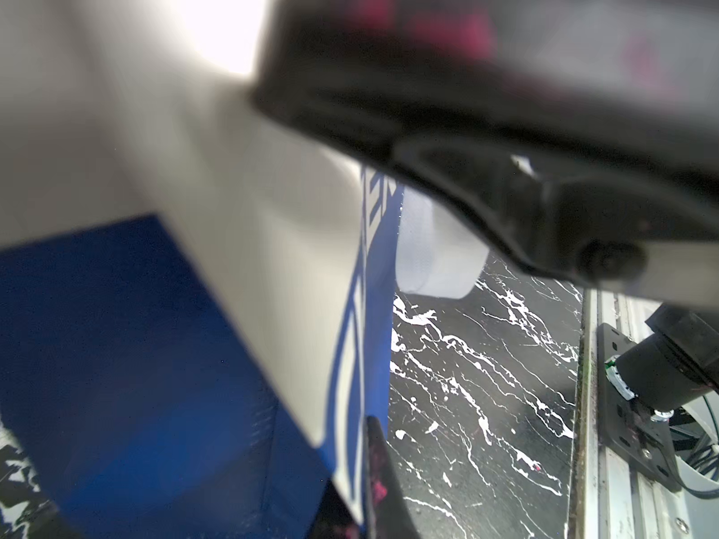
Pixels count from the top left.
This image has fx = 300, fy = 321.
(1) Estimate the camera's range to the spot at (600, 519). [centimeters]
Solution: 24.2 cm
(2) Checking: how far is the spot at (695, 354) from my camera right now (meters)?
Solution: 0.276 m
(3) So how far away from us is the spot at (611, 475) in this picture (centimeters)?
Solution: 27.2 cm
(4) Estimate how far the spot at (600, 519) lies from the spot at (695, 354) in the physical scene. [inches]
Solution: 6.6 in
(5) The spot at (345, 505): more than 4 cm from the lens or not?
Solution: Yes
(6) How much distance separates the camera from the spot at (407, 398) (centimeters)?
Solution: 25.7 cm
